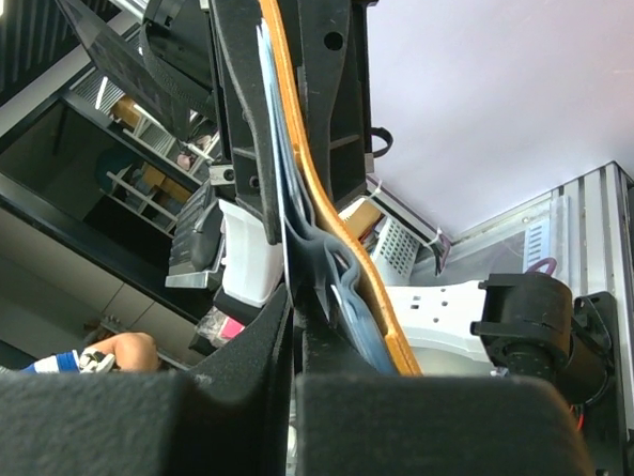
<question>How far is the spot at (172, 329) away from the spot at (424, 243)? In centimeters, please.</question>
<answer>Roughly 375.7 centimeters in a straight line.</answer>
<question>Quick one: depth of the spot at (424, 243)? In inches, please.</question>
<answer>Somewhere near 31.8 inches.</answer>
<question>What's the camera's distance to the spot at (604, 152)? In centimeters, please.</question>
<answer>59.7 centimeters, roughly.</answer>
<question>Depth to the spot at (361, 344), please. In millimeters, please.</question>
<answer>Depth: 99 millimeters.</answer>
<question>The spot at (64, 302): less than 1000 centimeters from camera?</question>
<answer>Yes</answer>
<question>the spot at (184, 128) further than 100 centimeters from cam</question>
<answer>No</answer>
